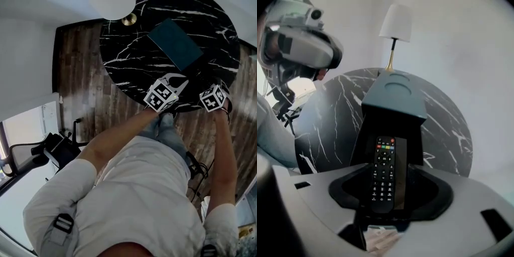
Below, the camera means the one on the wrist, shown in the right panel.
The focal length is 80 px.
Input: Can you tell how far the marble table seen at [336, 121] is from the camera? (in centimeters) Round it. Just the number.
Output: 20
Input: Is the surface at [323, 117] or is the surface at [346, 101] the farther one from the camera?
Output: surface at [346, 101]
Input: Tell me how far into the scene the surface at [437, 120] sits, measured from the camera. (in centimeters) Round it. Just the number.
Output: 26
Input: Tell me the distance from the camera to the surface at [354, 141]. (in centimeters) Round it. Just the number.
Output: 18
